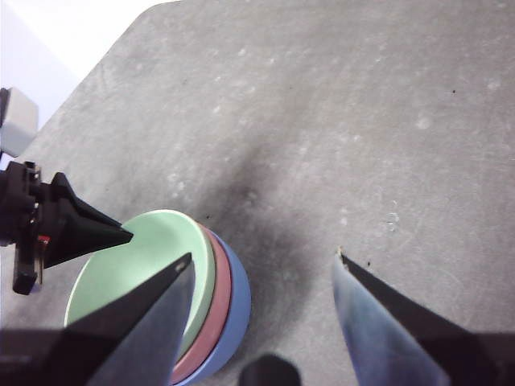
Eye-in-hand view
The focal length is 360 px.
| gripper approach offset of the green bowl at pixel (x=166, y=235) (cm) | 21.3 |
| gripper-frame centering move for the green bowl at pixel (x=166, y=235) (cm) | left 9.6 and down 9.6 |
